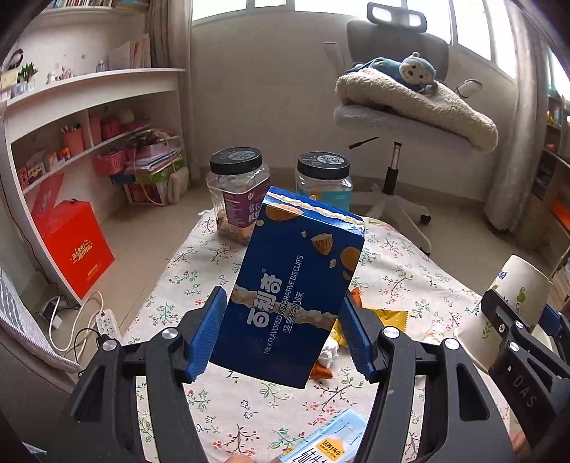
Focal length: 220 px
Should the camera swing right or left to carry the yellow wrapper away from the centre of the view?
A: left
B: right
A
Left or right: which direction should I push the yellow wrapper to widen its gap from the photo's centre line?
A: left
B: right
B
